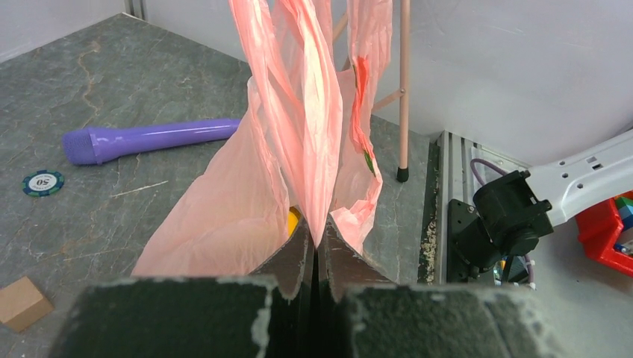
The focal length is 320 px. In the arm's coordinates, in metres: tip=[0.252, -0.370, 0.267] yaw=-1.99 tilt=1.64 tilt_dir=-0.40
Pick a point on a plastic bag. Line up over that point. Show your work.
Plastic bag: pixel (295, 159)
Where the gripper would land: (317, 220)
Error right in the image: about -0.016 m
Error up in the image: about -0.007 m (measured parallel to the ground, though from here the point appears above the landing spot)
Image right, in the arm's axes = (cos(yaw), sin(yaw)) = (cos(-1.99), sin(-1.99)) = (-0.407, -0.913)
Image up, in the arm's axes = (-sin(yaw), cos(yaw)) = (0.913, -0.407)
Move = error right * image right + error up * image up = -0.016 * (-0.407, -0.913) + (-0.007) * (0.913, -0.407) = (0.000, 0.017) m
Goal = tip + move = (0.252, -0.370) + (0.000, 0.017) = (0.252, -0.353) m
Distance to move = sqrt(0.000^2 + 0.017^2) = 0.017 m
Lined up already (within 0.02 m)? 0.017 < 0.02, so yes
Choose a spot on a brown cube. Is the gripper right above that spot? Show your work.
Brown cube: pixel (25, 305)
Where the gripper would land: (317, 220)
Error right in the image: about -0.215 m
Error up in the image: about 0.027 m (measured parallel to the ground, though from here the point appears below the landing spot)
Image right, in the arm's axes = (cos(yaw), sin(yaw)) = (cos(-1.99), sin(-1.99)) = (-0.407, -0.913)
Image up, in the arm's axes = (-sin(yaw), cos(yaw)) = (0.913, -0.407)
Move = error right * image right + error up * image up = -0.215 * (-0.407, -0.913) + 0.027 * (0.913, -0.407) = (0.112, 0.185) m
Goal = tip + move = (0.252, -0.370) + (0.112, 0.185) = (0.364, -0.185) m
Distance to move = sqrt(0.112^2 + 0.185^2) = 0.216 m
Lined up (within 0.02 m)? 0.216 >= 0.02, so no
